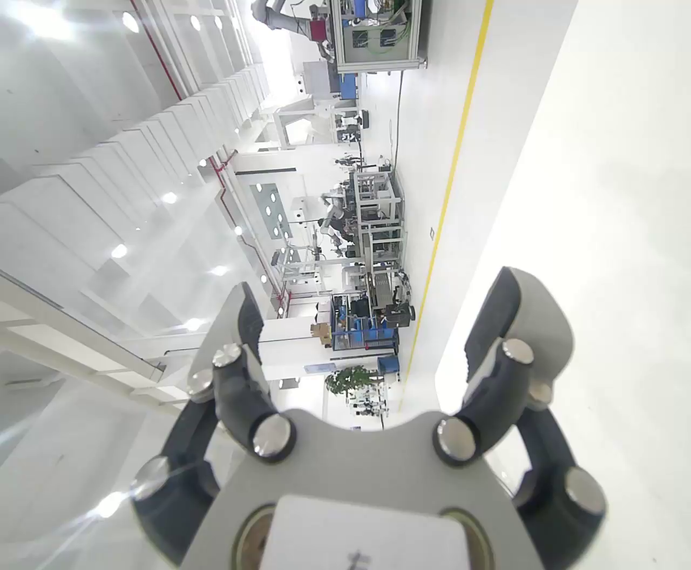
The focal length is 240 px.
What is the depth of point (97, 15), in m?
3.16
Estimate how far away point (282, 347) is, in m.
5.50
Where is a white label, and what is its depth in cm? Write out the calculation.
Location: (313, 533)
Edges: (270, 532), (463, 532)
Size in the image = 463 - 270 = 193 px
Actual size ~ 3.4 cm
Depth = focal length * actual size / size in the image = 240 * 3.4 / 193 = 4.2 cm
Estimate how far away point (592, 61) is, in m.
0.20
